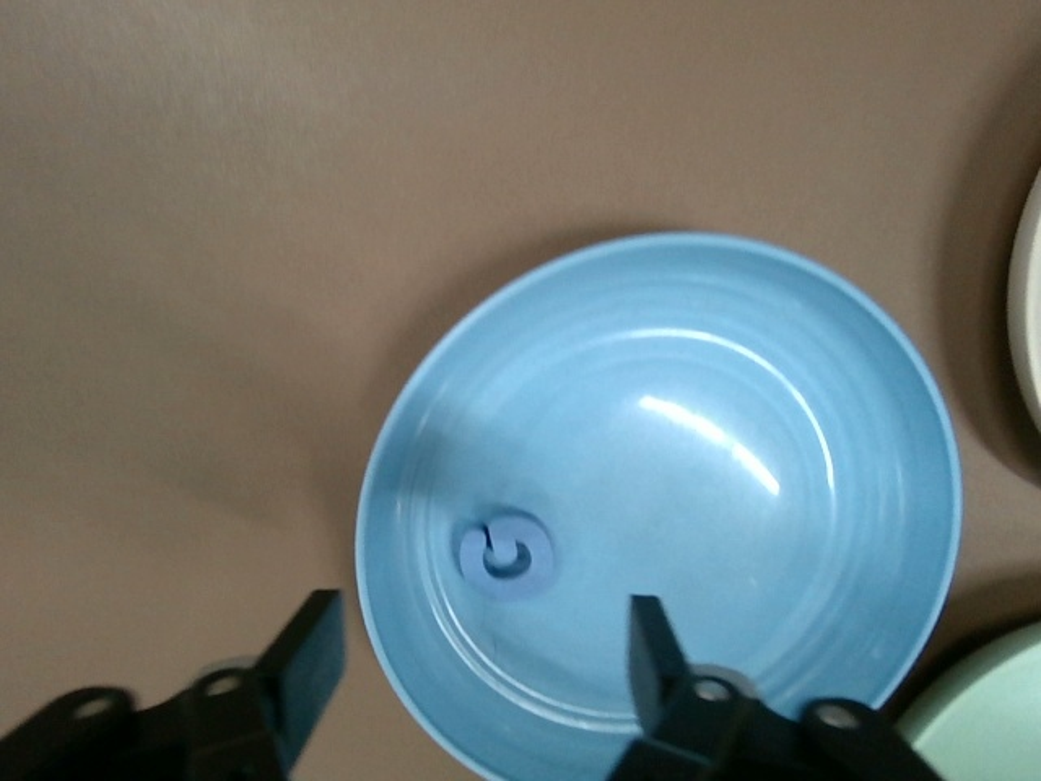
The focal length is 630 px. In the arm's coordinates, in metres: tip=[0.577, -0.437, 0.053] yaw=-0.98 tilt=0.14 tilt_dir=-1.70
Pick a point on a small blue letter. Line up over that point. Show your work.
Small blue letter: pixel (506, 555)
Where the gripper would land: (479, 557)
Gap right in the picture ≈ 0.009 m
Gap up in the picture ≈ 0.000 m
Picture right, in the arm's axes = (cos(yaw), sin(yaw)) = (cos(-0.98), sin(-0.98)) = (0.557, -0.830)
Picture up, in the arm's axes = (-sin(yaw), cos(yaw)) = (0.830, 0.557)
Move = gap right × picture right + gap up × picture up = 0.009 × (0.557, -0.830) + 0.000 × (0.830, 0.557) = (0.005, -0.007) m
Goal = tip + move = (0.577, -0.437) + (0.005, -0.007) = (0.582, -0.444) m
Distance to move = √(0.005² + (-0.007)²) = 0.009 m
Lined up before moving (within 0.02 m)? 0.009 < 0.02, so yes
